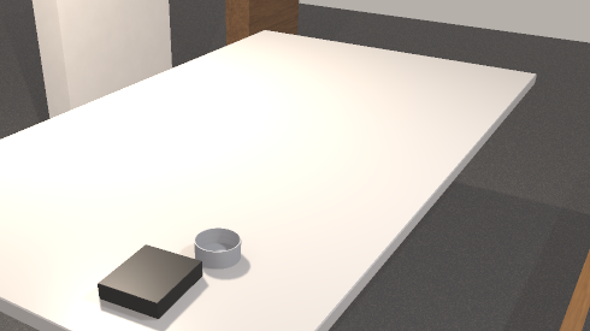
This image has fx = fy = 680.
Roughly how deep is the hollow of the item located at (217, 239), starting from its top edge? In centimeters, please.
2.8

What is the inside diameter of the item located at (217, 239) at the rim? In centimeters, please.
7.2

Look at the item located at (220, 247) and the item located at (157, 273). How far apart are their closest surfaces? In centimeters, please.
2.3

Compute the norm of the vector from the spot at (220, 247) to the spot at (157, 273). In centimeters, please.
14.9

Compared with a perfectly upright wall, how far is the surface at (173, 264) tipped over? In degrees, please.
90

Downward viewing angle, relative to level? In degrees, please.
25

